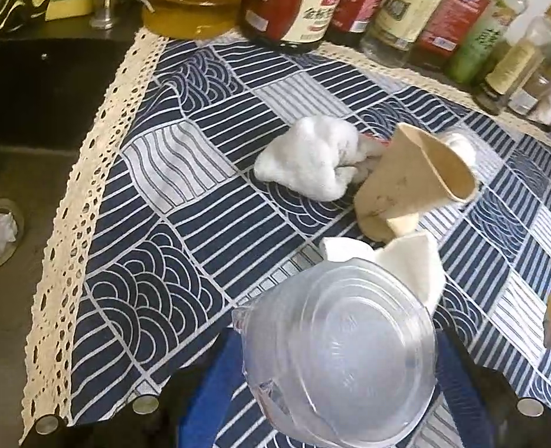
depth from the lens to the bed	Not in this picture.
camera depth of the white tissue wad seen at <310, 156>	249 mm.
